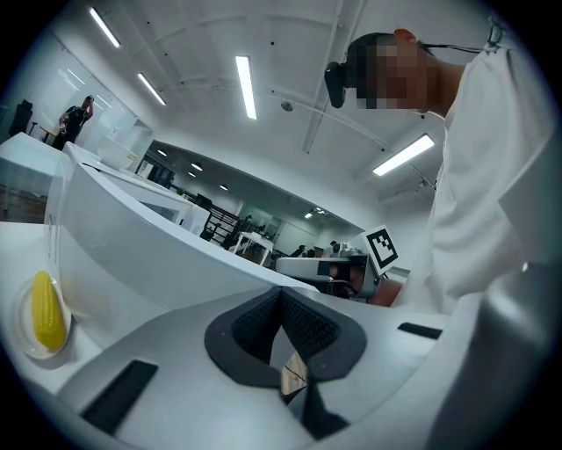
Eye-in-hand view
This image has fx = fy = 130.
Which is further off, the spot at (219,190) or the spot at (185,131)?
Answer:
The spot at (219,190).
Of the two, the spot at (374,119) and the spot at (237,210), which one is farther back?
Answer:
The spot at (237,210).
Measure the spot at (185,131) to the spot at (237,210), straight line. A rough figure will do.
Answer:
Approx. 3.3 metres.
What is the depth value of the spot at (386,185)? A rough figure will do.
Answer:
Approx. 2.8 metres.
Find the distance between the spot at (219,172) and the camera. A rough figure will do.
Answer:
Approx. 4.7 metres.
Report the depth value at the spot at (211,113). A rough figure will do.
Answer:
Approx. 3.3 metres.
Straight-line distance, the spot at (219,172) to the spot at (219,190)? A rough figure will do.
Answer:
Approx. 0.7 metres.
